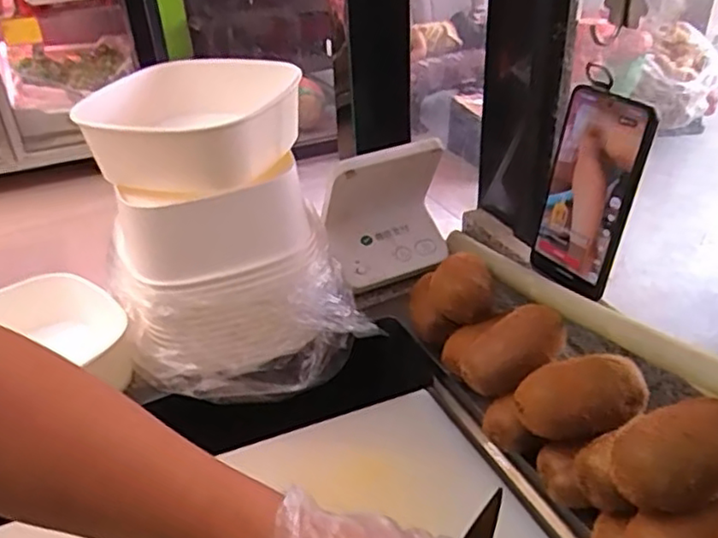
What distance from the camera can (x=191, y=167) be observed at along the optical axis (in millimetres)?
484

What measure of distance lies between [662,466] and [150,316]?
38.4 centimetres

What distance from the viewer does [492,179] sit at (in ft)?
2.078

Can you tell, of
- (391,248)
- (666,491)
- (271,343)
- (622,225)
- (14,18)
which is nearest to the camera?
(666,491)

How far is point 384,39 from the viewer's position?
83.5 cm

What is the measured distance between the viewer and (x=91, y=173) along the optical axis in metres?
2.425

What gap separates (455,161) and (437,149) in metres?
2.033

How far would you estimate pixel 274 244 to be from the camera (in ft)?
1.731

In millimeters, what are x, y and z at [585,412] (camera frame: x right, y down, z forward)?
(141, 89, 406)

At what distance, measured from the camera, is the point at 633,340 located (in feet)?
1.370

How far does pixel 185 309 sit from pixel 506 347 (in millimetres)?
248

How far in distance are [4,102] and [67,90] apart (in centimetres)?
24.7

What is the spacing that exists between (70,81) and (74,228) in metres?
0.625

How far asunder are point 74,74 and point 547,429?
105.66 inches

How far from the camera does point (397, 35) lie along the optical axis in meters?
0.799

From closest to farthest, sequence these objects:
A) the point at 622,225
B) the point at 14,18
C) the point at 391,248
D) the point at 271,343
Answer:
1. the point at 622,225
2. the point at 271,343
3. the point at 391,248
4. the point at 14,18

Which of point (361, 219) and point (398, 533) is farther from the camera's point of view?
point (361, 219)

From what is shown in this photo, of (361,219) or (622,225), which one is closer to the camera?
(622,225)

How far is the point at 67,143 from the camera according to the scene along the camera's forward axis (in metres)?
2.388

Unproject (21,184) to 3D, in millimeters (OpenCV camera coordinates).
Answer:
(-1243, -314, 2431)

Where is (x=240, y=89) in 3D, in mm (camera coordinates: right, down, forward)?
(-107, -163, 596)

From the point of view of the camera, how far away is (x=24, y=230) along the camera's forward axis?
7.934ft

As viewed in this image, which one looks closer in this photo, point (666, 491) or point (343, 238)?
point (666, 491)
